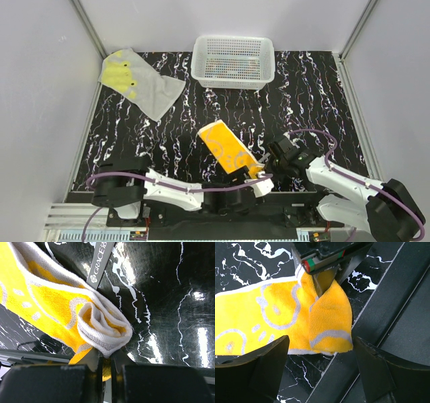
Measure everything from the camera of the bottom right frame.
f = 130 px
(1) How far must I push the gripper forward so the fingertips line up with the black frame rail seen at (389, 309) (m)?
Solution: 0.045
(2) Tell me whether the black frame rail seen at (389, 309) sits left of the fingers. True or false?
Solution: False.
